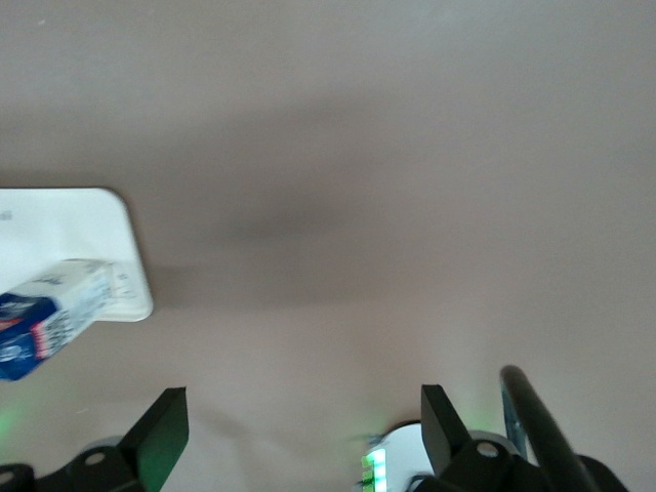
Query: What distance separates the spot at column 385, row 248 from the camera?
[1] 33.8cm
[2] 53.5cm
Result: [2]
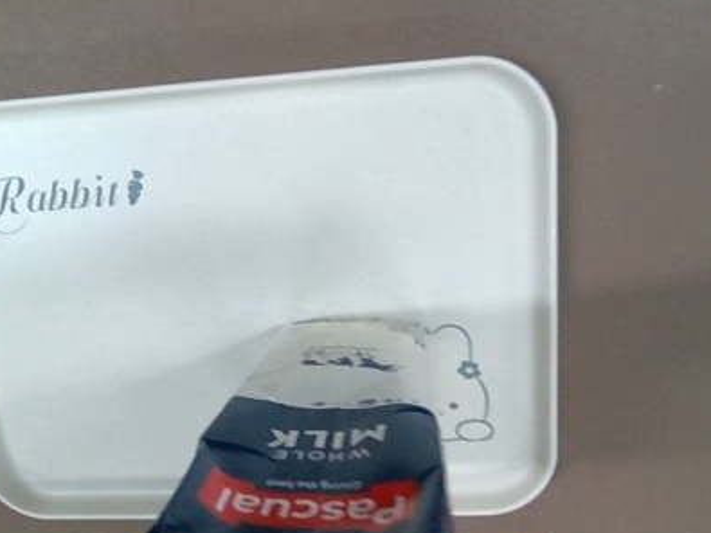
Query: What distance separates the spot at column 616, row 515 from the camera?
[1] 35.0cm
[2] 73.3cm
Result: [1]
